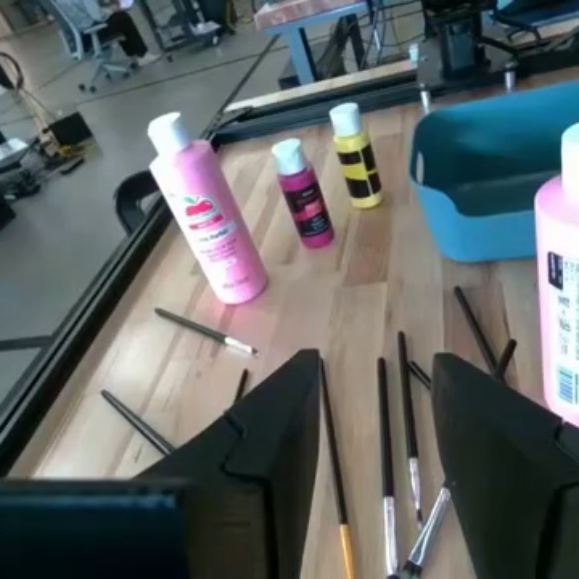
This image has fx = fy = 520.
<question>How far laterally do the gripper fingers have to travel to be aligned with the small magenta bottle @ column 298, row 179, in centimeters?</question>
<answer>Left by 4.0 cm</answer>
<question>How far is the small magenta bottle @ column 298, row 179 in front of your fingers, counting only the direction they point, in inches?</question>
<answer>About 14.3 in</answer>
